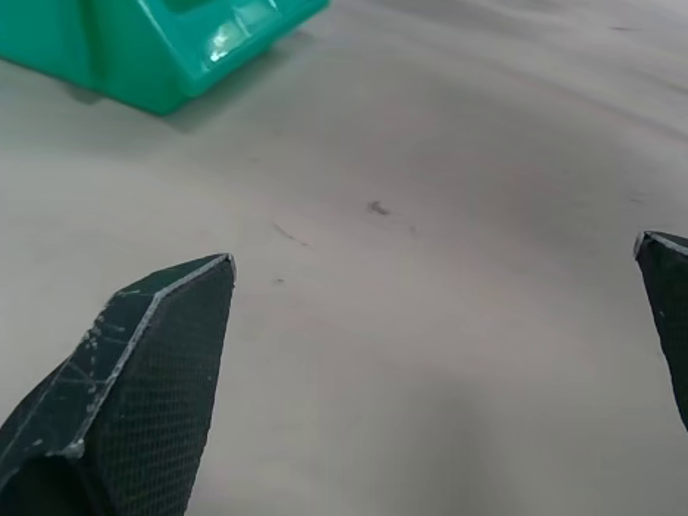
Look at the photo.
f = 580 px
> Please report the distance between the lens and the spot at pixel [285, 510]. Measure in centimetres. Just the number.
12.2
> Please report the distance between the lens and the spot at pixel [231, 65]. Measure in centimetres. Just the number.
24.2
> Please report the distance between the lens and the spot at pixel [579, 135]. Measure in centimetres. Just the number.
25.7
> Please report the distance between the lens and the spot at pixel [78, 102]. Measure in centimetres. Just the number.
24.3
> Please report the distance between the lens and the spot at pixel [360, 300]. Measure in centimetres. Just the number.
17.1
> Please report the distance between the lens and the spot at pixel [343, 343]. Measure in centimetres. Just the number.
15.7
